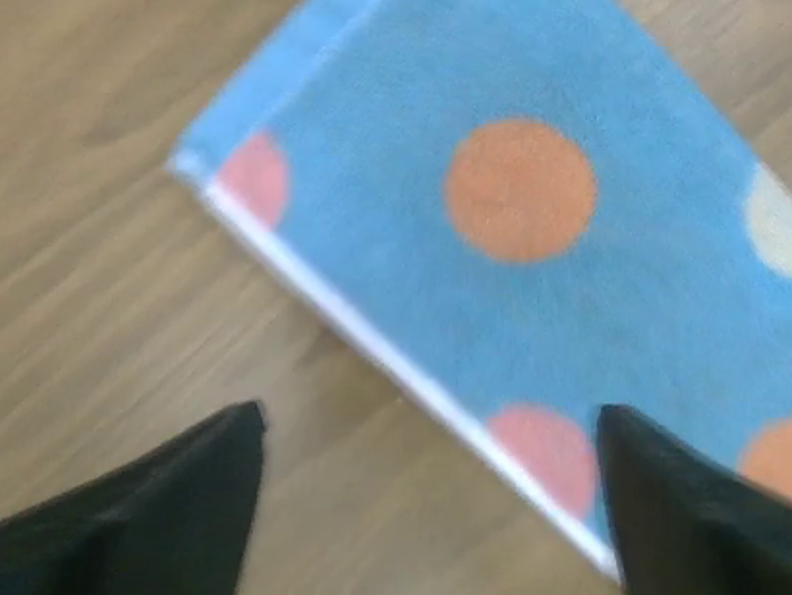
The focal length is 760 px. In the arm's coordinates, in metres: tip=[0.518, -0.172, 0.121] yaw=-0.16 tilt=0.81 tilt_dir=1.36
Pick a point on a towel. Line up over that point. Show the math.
Towel: at (609, 248)
Going straight down, the gripper lands at: (426, 361)
Error right in the picture ≈ 0.059 m
Error up in the picture ≈ 0.036 m
Picture right, in the arm's axes = (cos(yaw), sin(yaw)) = (cos(-0.16), sin(-0.16)) = (0.987, -0.159)
Picture up, in the arm's axes = (-sin(yaw), cos(yaw)) = (0.159, 0.987)
Move = error right · picture right + error up · picture up = 0.059 · (0.987, -0.159) + 0.036 · (0.159, 0.987) = (0.064, 0.026) m
Target = tip + move = (0.518, -0.172) + (0.064, 0.026) = (0.582, -0.146) m
Distance to move = √(0.064² + 0.026²) = 0.069 m
Already lined up (within 0.02 m)? 0.069 ≥ 0.02, so no
